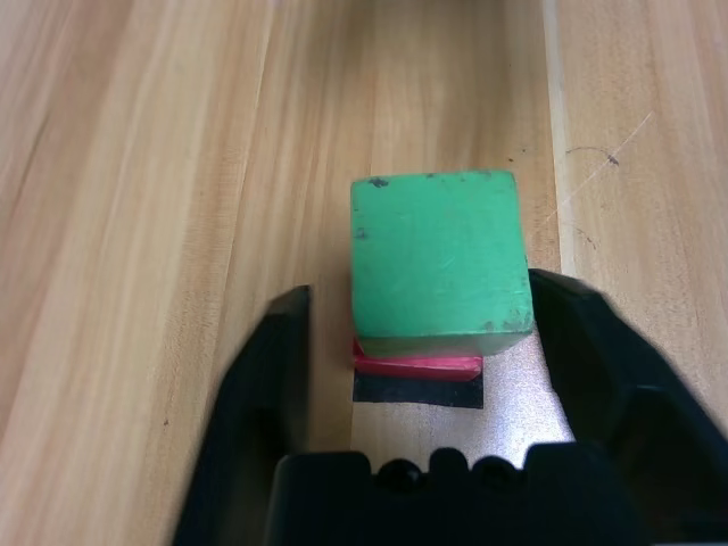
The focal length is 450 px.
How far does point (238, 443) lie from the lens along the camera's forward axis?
0.071 metres

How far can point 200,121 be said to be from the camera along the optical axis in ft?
0.705

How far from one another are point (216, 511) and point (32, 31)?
0.939 feet

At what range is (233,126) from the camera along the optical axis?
0.213m

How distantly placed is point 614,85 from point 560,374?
6.49 inches

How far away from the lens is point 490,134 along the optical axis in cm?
20.3

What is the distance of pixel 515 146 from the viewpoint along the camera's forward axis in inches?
7.88

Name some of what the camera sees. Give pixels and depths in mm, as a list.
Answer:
- green block (440,256): 107 mm

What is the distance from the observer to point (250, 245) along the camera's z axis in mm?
194

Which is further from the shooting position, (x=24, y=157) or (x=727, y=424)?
(x=24, y=157)

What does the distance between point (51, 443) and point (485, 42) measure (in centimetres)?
25.6

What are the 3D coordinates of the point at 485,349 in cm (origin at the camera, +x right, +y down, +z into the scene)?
(3.1, 1.9, 11.4)

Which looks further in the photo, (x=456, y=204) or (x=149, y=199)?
(x=149, y=199)

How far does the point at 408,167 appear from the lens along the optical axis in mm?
201

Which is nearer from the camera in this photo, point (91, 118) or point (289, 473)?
point (289, 473)

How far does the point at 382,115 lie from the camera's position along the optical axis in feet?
0.688

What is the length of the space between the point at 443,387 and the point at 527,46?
16.8cm

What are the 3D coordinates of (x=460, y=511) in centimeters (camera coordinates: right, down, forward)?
(1.1, 2.8, 5.3)
